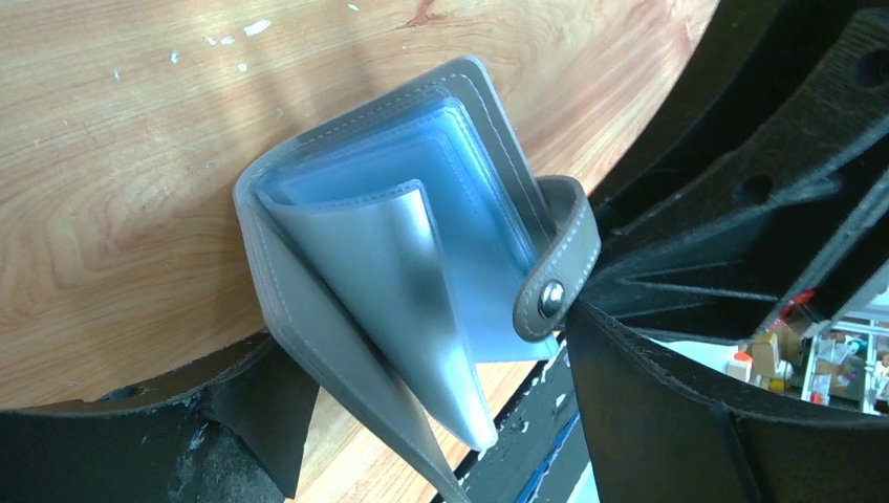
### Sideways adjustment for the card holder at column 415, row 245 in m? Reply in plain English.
For the fingers to line up with the card holder, the hand should shift 0.007 m to the left.

